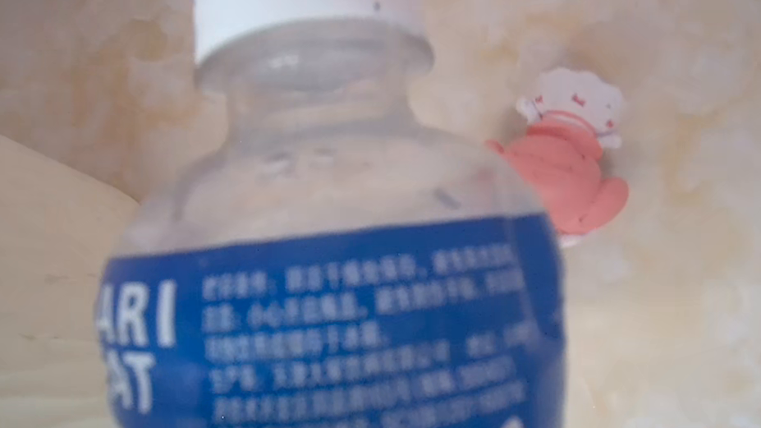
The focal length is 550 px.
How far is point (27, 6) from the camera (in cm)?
36.3
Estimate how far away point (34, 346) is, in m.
0.193
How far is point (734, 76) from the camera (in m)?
0.223
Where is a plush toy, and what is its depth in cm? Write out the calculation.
Position in the image: (569, 108)
Edges: (532, 89), (622, 208)
Apparent size = sqrt((622 - 532)^2 + (208 - 89)^2) = 149 px
Real size ≈ 5.6 cm
Distance from the camera = focal length * real size / apparent size = 550 * 5.6 / 149 = 20.7 cm
